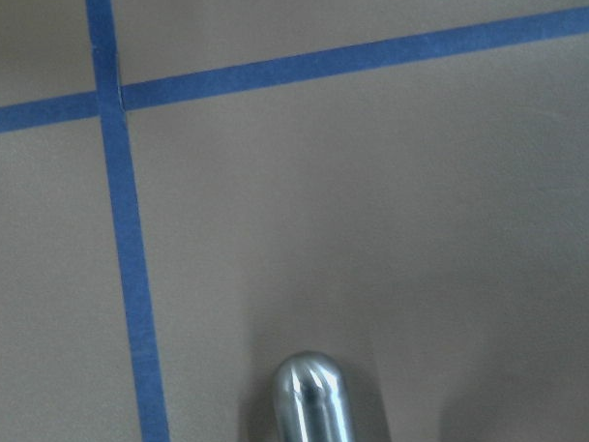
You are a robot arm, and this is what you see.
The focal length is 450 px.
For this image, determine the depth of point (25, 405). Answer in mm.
162 mm.
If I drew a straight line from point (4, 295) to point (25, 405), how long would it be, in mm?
41 mm.
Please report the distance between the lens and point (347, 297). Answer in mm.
159 mm.
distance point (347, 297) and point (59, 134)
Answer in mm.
122 mm.
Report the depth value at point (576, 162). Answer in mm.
158 mm.
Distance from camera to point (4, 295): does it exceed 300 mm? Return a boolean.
False
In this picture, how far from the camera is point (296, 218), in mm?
162 mm.
